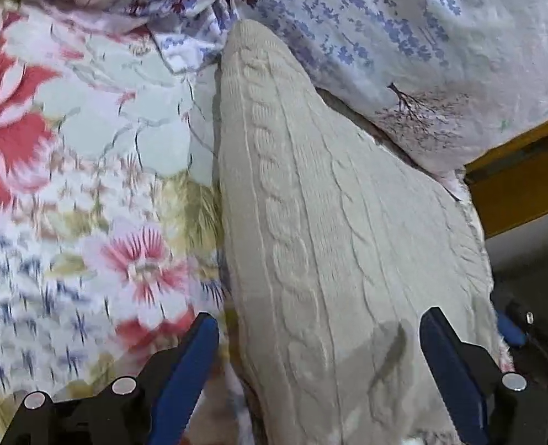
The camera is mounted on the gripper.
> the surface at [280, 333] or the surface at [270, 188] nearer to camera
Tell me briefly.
The surface at [280, 333] is closest.
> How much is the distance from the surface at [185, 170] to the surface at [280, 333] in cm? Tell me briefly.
Close to 8.7 cm.
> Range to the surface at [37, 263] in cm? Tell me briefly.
Looks like 9.4 cm.
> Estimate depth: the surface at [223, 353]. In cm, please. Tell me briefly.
It's about 13.4 cm away.
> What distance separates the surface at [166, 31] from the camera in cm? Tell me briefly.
Looks like 17.5 cm.
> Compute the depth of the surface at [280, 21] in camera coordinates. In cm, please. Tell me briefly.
About 21.0 cm.
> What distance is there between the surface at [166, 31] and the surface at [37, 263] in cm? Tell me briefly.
They're about 15.2 cm apart.
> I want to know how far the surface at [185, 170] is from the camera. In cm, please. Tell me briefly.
Depth: 15.5 cm.
